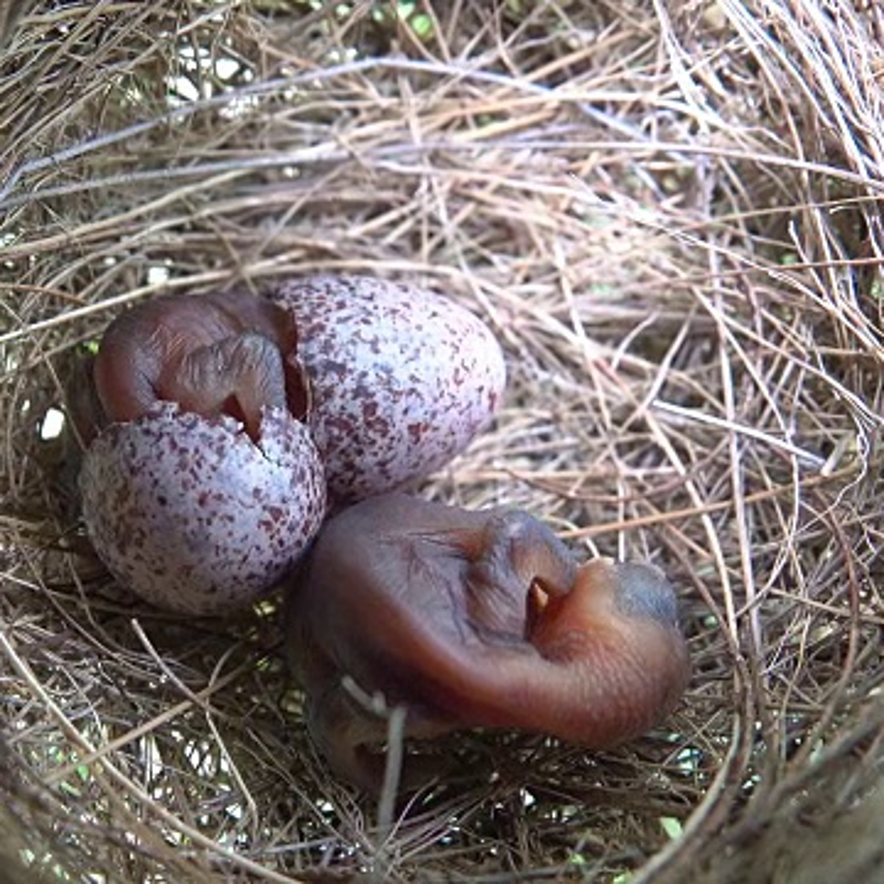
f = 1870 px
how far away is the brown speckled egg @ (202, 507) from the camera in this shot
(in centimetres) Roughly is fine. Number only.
12
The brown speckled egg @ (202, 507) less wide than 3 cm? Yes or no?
Yes
